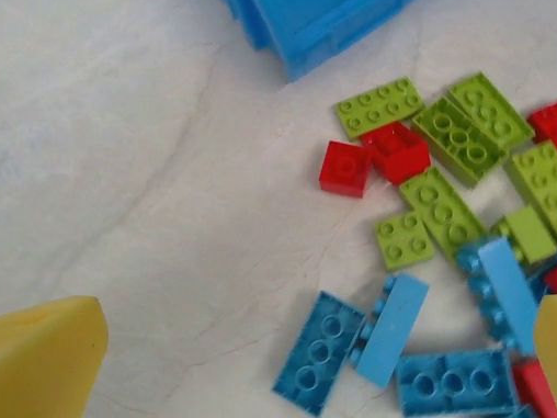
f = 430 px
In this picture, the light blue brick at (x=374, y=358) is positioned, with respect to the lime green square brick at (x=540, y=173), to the left.
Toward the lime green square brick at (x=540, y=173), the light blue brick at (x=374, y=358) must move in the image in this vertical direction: up.
